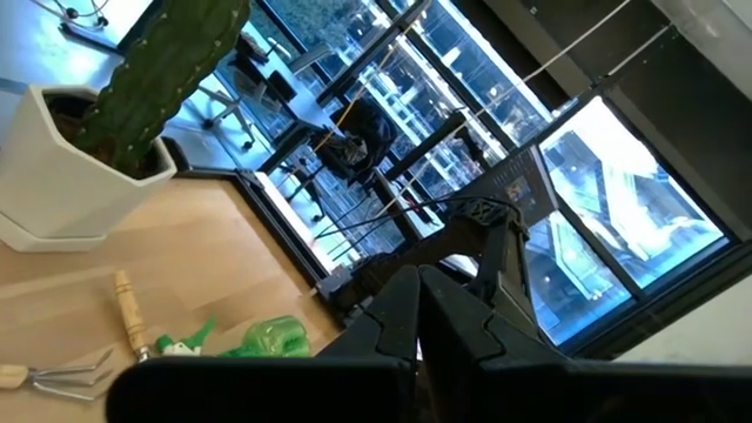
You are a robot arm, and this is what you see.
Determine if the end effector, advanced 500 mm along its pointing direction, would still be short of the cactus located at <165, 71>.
no

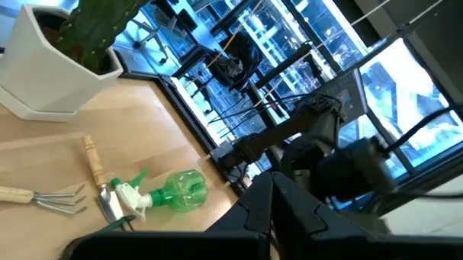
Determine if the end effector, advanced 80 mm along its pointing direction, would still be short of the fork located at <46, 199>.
yes

